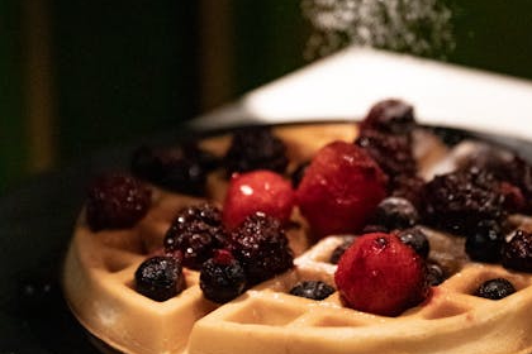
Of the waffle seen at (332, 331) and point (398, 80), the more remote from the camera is point (398, 80).
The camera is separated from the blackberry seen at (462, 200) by 687mm.
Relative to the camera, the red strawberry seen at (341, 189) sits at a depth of 694mm.
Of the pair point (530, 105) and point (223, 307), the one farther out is point (530, 105).
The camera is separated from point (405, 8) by 797mm.
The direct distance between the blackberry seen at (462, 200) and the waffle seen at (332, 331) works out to 86mm.
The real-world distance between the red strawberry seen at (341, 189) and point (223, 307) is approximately 72mm.
